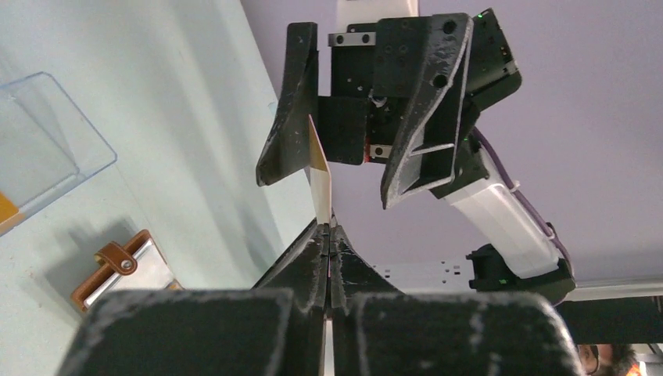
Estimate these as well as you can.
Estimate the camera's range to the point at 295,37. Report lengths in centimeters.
About 23.7 cm
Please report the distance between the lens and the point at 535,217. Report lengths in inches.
About 15.4 in
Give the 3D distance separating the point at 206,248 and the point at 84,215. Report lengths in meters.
About 0.170 m
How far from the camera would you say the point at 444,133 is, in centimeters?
About 21.2 cm
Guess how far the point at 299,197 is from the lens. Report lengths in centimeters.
About 76.4 cm
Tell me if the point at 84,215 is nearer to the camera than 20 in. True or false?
True
